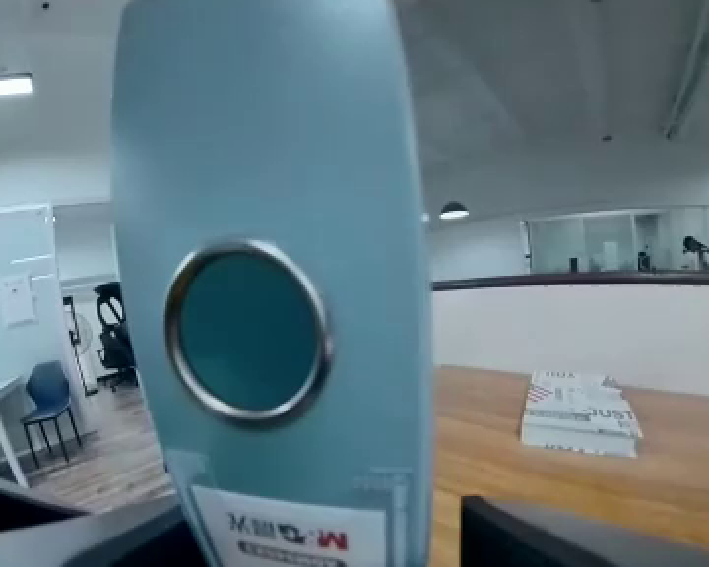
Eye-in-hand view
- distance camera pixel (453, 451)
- 37 cm.
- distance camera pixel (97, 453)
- 173 cm.
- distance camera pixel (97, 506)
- 108 cm.
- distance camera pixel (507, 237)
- 557 cm.
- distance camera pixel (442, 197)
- 616 cm.
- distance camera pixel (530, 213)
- 514 cm.
